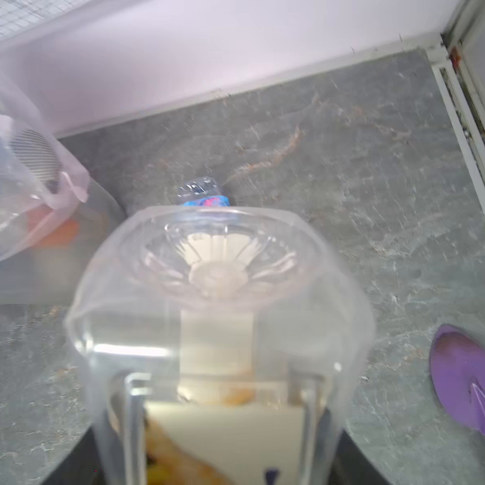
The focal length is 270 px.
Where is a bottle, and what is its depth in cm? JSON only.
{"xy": [200, 190], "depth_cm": 43.5}
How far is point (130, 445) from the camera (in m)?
0.064
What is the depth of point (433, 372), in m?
0.330
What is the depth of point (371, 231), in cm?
39.7
